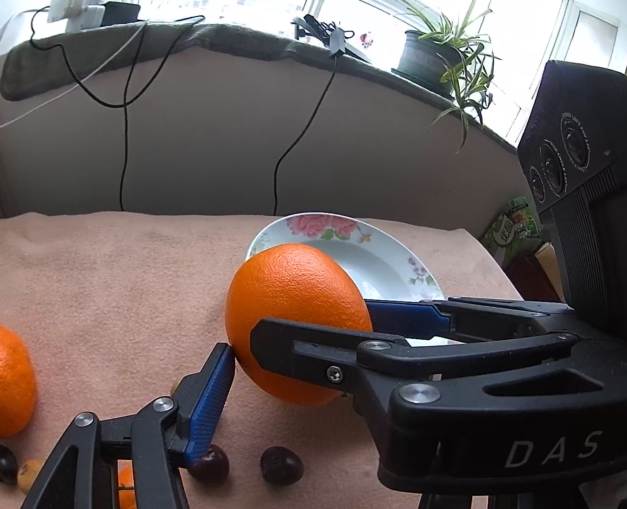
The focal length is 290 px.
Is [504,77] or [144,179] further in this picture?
[504,77]

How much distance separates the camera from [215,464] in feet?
0.365

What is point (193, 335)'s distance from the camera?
0.588 feet

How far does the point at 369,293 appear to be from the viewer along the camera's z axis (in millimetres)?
262

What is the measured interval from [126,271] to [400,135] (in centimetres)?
45.7

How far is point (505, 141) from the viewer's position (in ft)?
1.773

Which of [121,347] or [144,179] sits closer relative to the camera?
[121,347]

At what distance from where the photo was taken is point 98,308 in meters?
0.164

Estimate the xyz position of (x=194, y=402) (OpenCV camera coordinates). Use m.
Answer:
(-0.036, 0.044, 0.072)

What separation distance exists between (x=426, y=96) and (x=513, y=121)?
1.745 metres

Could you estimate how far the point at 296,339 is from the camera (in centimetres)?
8.7

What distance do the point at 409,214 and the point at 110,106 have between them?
58.0cm

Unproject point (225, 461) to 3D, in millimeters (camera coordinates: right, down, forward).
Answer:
(-46, 108, 117)

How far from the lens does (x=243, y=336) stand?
0.107m

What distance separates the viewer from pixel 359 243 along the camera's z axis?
0.286 meters

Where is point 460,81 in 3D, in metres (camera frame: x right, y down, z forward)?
(0.224, -0.267, 0.337)

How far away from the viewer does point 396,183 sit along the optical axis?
529 mm

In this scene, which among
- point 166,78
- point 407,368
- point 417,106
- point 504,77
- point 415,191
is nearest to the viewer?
point 407,368

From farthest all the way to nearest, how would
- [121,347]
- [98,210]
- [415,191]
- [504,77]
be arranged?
[504,77]
[415,191]
[98,210]
[121,347]

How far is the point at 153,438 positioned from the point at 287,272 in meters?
0.078

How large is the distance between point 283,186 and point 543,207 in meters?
0.387

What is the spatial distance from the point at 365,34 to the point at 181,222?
111.2 centimetres

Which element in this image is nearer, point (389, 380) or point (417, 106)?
point (389, 380)
